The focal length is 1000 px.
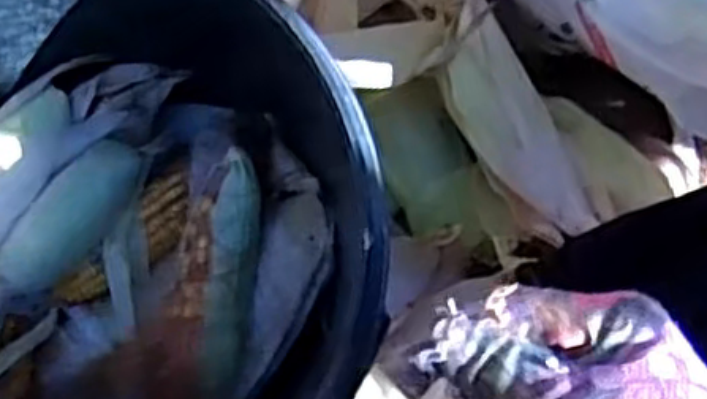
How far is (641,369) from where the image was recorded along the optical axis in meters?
0.34

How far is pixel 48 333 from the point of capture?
2.200ft

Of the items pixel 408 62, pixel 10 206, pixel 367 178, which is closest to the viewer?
pixel 367 178

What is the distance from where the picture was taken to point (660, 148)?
0.82m

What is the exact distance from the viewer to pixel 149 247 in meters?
0.67

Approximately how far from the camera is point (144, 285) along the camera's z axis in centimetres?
66.7

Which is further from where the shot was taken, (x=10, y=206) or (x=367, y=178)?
(x=10, y=206)

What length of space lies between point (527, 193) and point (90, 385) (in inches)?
13.32

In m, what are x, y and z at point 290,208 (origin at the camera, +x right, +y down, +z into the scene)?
(-0.043, 0.006, 0.674)

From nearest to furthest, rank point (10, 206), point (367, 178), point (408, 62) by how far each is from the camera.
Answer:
1. point (367, 178)
2. point (10, 206)
3. point (408, 62)

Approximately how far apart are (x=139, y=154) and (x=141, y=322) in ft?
0.37

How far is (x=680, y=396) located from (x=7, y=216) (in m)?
0.44

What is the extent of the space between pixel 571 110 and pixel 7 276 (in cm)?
42.9

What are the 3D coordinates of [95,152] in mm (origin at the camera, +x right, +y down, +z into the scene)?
(-170, -31, 646)

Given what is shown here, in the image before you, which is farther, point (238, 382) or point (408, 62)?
point (408, 62)

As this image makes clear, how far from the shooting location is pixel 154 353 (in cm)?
66.3

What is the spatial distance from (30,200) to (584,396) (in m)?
0.41

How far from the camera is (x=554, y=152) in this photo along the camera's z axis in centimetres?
75.0

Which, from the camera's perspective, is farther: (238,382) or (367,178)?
(238,382)

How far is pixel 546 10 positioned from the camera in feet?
2.42

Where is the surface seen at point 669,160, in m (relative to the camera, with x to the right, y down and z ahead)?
(0.243, -0.031, 0.816)

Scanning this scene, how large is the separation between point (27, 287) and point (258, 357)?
6.39 inches

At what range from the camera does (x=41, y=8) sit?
0.56 metres
